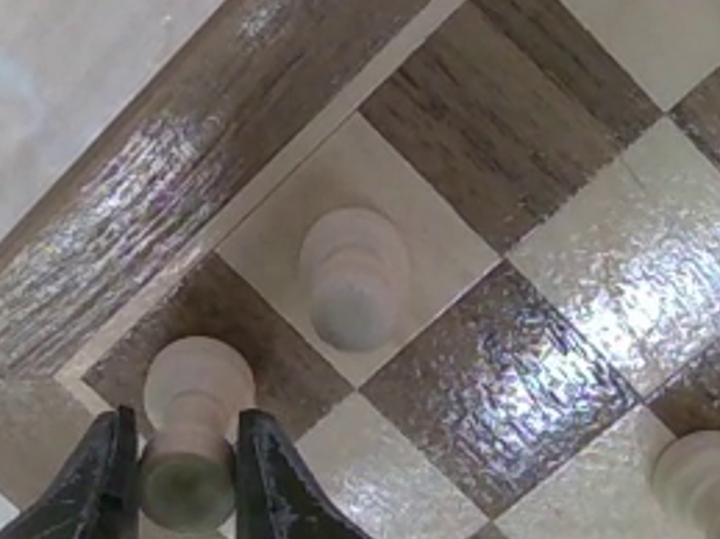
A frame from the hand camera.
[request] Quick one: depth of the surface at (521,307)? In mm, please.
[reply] 165 millimeters.
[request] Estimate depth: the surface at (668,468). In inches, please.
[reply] 6.7 inches.
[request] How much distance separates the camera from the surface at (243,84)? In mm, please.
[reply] 155 millimeters.
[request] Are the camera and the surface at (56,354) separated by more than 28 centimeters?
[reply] No.
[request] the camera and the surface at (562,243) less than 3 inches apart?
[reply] No.
